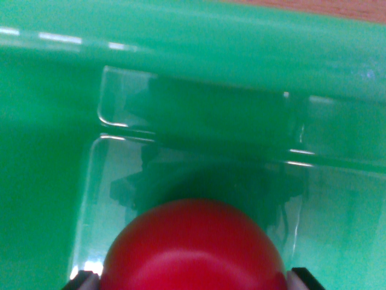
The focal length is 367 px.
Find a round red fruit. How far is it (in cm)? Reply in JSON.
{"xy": [193, 248], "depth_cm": 12.4}
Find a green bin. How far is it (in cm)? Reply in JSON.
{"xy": [199, 114], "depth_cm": 18.1}
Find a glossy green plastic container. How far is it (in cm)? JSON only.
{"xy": [53, 181], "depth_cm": 16.4}
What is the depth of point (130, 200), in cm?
18.8
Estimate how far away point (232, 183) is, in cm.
18.5
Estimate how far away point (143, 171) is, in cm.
18.6
